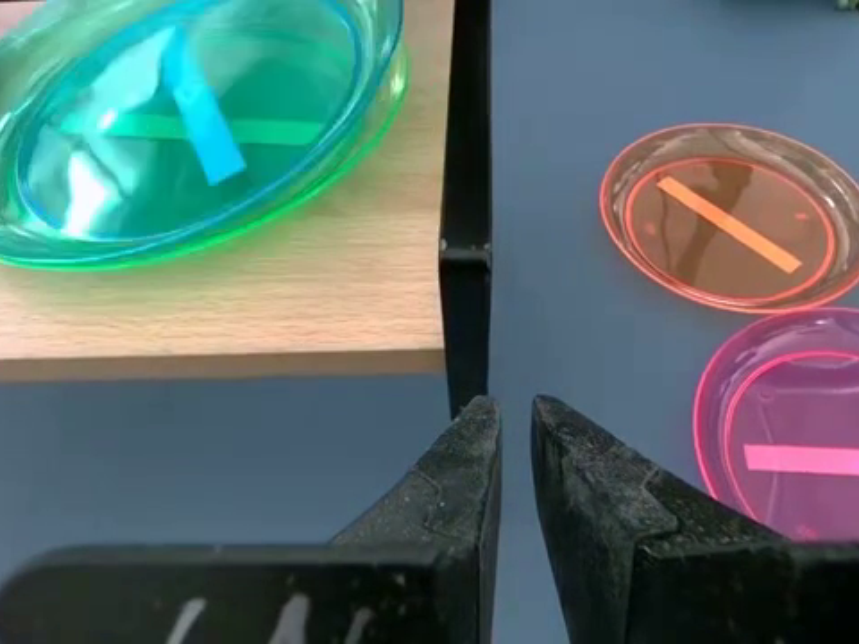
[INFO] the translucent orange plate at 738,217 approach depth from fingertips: 10.1 inches
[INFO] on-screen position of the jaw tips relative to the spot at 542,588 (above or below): Above
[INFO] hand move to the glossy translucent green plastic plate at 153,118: Left: 4.5 inches; up: 2.2 inches; forward: 4.1 inches
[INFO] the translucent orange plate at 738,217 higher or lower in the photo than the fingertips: Higher
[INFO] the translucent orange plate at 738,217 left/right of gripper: Right
